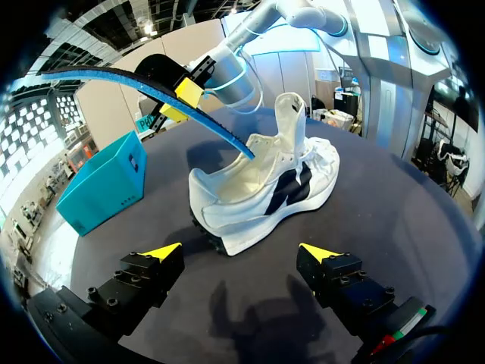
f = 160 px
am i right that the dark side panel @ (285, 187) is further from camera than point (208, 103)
No
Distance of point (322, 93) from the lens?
234.5 centimeters
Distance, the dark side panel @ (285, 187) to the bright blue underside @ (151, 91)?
18.2 centimeters
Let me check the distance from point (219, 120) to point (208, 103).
151.8 centimeters
